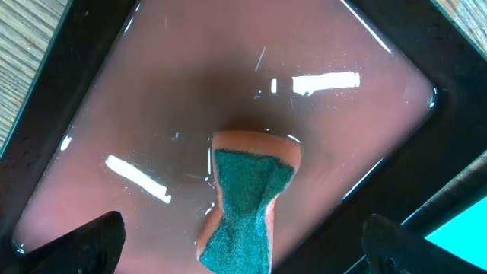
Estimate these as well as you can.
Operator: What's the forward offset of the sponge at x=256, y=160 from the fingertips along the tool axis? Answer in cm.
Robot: The remaining forward travel before the fingers are even with the sponge at x=256, y=160 is 4.2 centimetres.
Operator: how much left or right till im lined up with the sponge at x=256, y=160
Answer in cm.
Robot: In the left-right direction, the sponge at x=256, y=160 is displaced from the claw by 0.7 centimetres to the right.
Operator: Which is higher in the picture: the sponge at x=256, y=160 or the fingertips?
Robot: In the picture, the sponge at x=256, y=160 appears higher than the fingertips.
